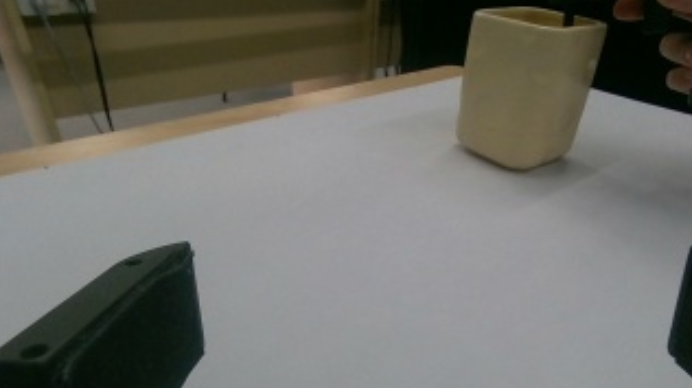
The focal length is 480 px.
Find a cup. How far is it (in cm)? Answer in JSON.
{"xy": [531, 55], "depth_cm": 33.9}
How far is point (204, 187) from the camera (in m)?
0.340
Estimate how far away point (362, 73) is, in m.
1.967
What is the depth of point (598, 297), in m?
0.267
